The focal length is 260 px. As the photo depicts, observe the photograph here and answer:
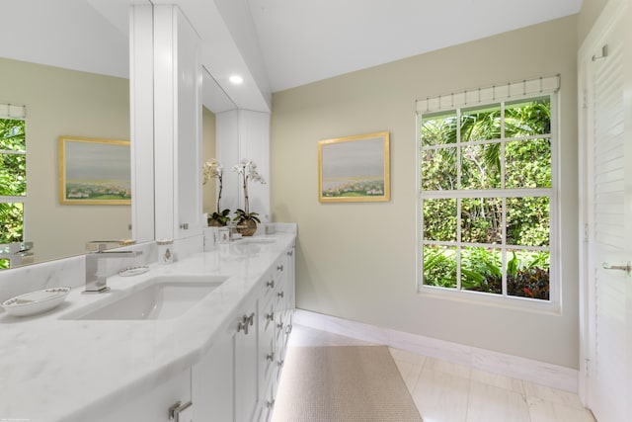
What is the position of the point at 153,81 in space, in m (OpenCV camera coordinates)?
(-0.85, -0.68, 1.38)

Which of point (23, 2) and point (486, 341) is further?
point (486, 341)

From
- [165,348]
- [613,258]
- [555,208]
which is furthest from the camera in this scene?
[555,208]

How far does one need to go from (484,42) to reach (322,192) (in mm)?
1770

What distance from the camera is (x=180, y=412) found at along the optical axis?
542mm

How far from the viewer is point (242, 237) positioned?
2.47 m

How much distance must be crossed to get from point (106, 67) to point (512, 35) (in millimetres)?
2554

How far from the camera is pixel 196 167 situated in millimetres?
1653

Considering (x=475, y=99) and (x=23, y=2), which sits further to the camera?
(x=475, y=99)

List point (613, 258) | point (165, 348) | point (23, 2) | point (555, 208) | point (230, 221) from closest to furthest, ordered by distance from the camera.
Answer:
point (165, 348)
point (23, 2)
point (613, 258)
point (555, 208)
point (230, 221)

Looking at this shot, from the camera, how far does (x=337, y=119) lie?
263 centimetres

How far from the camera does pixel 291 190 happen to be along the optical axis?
284 cm

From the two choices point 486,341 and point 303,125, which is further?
point 303,125

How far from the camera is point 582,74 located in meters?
1.66

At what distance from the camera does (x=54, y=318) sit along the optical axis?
27.0 inches

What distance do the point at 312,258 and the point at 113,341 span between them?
223cm

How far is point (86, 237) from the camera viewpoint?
1071mm

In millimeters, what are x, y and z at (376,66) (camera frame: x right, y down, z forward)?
(555, -1318, 2420)

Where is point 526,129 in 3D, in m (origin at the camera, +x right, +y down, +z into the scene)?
(1.62, -0.62, 2.04)

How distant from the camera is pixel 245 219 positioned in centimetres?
257

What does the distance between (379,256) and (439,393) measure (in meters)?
1.07

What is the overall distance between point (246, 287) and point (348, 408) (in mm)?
1243

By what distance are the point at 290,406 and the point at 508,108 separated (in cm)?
263
